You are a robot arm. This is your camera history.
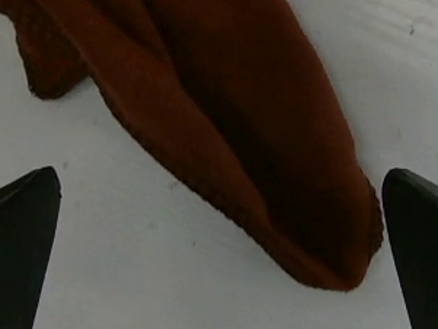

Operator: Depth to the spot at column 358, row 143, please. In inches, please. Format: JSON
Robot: {"result_in": 8.2}
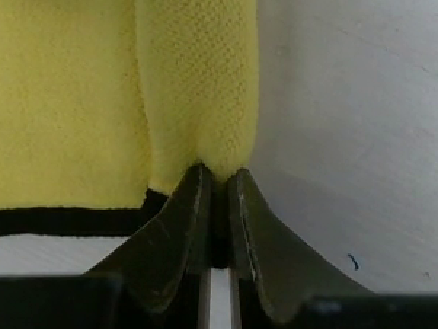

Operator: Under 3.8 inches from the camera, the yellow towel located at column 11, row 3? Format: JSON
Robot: {"result": false}
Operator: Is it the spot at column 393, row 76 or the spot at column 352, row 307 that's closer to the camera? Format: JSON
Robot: {"result": "spot at column 352, row 307"}
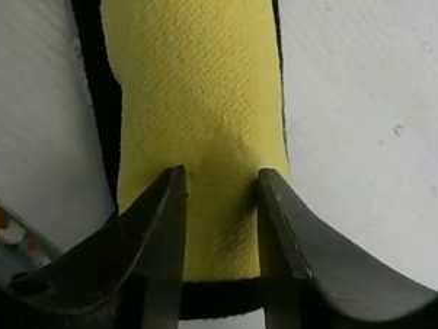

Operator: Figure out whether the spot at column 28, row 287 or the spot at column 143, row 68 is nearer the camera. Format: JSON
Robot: {"result": "spot at column 28, row 287"}
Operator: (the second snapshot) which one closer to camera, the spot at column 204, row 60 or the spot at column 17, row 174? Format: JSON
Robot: {"result": "spot at column 204, row 60"}
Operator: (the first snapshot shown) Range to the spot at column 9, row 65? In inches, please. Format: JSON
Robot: {"result_in": 8.7}
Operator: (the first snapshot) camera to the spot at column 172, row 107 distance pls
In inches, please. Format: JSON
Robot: {"result_in": 7.8}
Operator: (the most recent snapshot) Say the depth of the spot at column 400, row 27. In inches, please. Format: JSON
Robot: {"result_in": 8.6}
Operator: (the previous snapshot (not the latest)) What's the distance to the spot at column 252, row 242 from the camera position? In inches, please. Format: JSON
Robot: {"result_in": 3.8}
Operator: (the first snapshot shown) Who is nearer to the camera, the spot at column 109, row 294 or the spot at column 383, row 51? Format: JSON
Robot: {"result": "spot at column 383, row 51"}
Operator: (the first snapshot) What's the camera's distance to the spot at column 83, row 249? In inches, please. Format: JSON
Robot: {"result_in": 9.3}
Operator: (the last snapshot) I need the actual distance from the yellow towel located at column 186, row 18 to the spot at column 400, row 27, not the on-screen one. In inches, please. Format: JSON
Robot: {"result_in": 4.3}
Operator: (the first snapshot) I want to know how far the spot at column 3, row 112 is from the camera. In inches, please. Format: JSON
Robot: {"result_in": 9.0}
